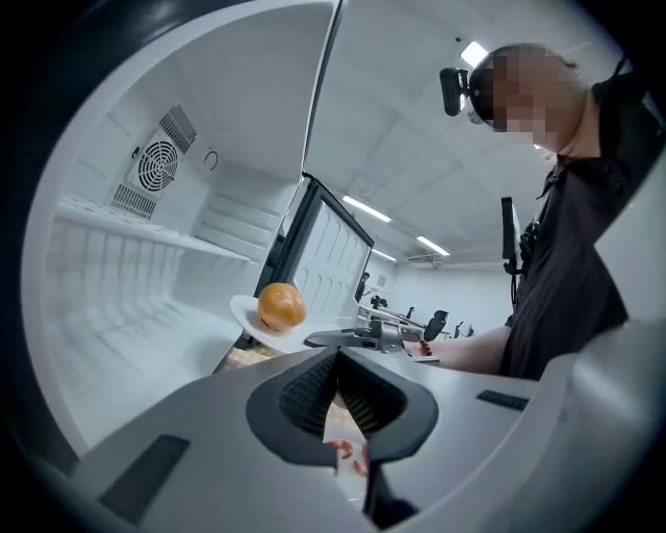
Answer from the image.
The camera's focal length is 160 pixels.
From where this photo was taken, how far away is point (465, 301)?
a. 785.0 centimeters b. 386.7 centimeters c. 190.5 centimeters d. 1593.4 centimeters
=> b
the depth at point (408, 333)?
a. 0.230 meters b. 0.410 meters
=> a
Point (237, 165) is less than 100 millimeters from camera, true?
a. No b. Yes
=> a
